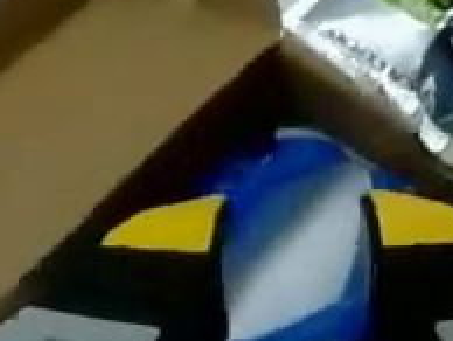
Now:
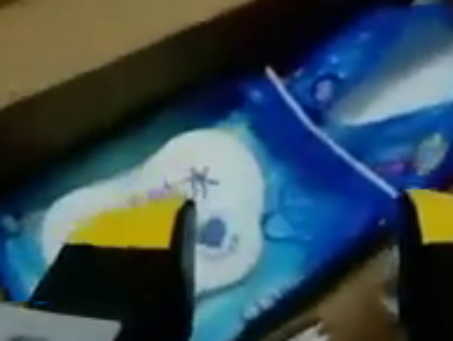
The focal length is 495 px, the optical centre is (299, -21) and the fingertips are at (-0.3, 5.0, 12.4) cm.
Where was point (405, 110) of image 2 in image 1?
[290, 319]
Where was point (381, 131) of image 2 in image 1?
out of view
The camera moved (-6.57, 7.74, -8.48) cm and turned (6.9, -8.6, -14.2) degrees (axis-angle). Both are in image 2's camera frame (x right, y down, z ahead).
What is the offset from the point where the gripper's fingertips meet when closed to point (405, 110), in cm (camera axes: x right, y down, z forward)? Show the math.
Match in image 1: (290, 319)
Lens distortion: too large to triangulate
Depth ~ 22.5 cm
Right of the camera ~ 5.0 cm
Down from the camera ~ 6.2 cm
Offset = (right, down, depth) - fingertips = (5.0, 6.2, 22.5) - (-0.3, 5.0, 12.4) = (5.3, 1.2, 10.1) cm
If I closed now, would that point be between the fingertips? no
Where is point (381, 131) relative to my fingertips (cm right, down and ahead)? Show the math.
Match in image 1: out of view, so can't triangulate
Depth ~ 21.9 cm
Right of the camera ~ 3.8 cm
Down from the camera ~ 7.0 cm
Offset = (right, down, depth) - fingertips = (3.8, 7.0, 21.9) - (-0.3, 5.0, 12.4) = (4.1, 2.0, 9.5) cm
If I closed now, would that point be between the fingertips? no
